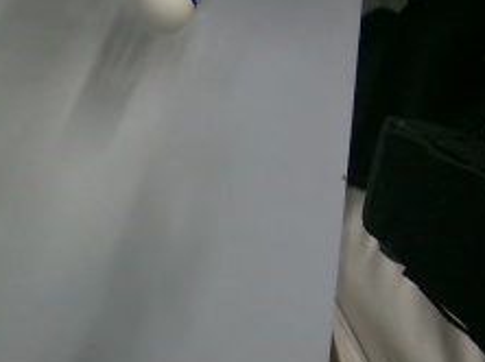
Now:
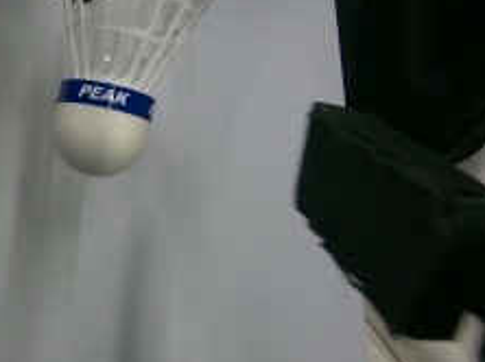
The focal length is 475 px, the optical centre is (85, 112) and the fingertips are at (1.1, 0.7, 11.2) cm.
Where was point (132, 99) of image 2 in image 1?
out of view
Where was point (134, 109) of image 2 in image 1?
out of view
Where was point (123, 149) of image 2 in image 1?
[177, 13]
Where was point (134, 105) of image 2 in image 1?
out of view
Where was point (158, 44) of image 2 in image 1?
out of view
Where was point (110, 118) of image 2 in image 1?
out of view
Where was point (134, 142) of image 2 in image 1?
[184, 12]
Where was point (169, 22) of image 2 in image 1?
out of view
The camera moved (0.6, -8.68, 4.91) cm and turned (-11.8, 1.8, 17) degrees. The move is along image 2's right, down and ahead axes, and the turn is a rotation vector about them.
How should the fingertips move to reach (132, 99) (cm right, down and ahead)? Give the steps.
In image 1: out of view, so can't triangulate
Depth ≈ 12.5 cm
Right of the camera = (x − centre x) × depth / focal length = (132 − 85) × 12.5 / 475 = 1.2 cm
Down from the camera = (y − centre y) × depth / focal length = (99 − 112) × 12.5 / 475 = -0.3 cm
Offset = (right, down, depth) − fingertips = (1.2, -0.3, 12.5) − (1.1, 0.7, 11.2) = (0.1, -1.0, 1.3) cm
Between the fingers? no
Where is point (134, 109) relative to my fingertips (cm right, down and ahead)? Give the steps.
In image 1: out of view, so can't triangulate
Depth ≈ 12.5 cm
Right of the camera = (x − centre x) × depth / focal length = (134 − 85) × 12.5 / 475 = 1.3 cm
Down from the camera = (y − centre y) × depth / focal length = (109 − 112) × 12.5 / 475 = -0.1 cm
Offset = (right, down, depth) − fingertips = (1.3, -0.1, 12.5) − (1.1, 0.7, 11.2) = (0.2, -0.8, 1.3) cm
Between the fingers? maybe
